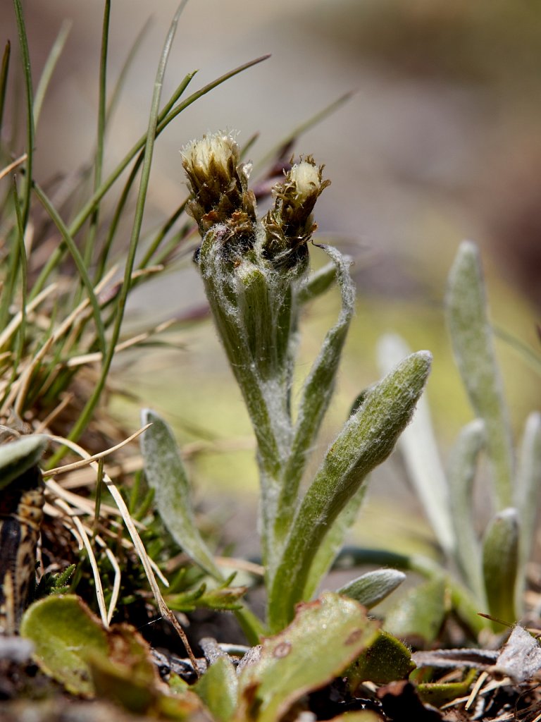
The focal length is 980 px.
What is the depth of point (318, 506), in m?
0.063
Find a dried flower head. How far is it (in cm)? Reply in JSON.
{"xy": [218, 182], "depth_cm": 5.9}
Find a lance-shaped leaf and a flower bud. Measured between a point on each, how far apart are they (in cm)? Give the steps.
Lance-shaped leaf: at (317, 395), depth ~ 6.6 cm
Flower bud: at (293, 213), depth ~ 5.8 cm
Difference across the image ~ 1.1 cm
Depth difference = 6.6 - 5.8 = 0.8 cm
Total distance = sqrt(difference across the image**2 + depth difference**2) = sqrt(1.1**2 + 0.8**2) = 1.4 cm
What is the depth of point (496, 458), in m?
0.085
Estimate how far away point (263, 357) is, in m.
0.065
